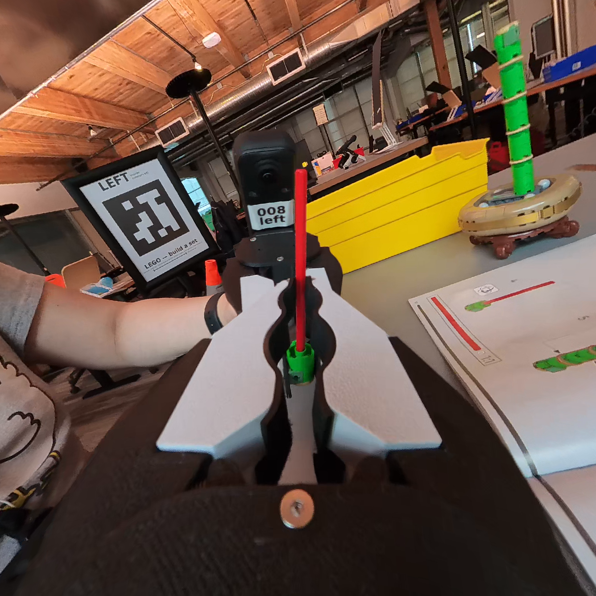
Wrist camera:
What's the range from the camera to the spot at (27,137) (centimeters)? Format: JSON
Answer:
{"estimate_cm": 491.7}
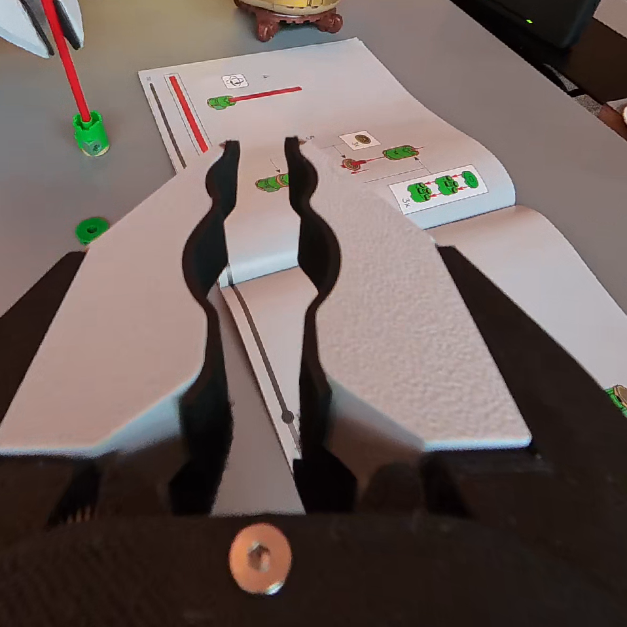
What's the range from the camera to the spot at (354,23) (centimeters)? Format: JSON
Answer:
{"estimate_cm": 40.3}
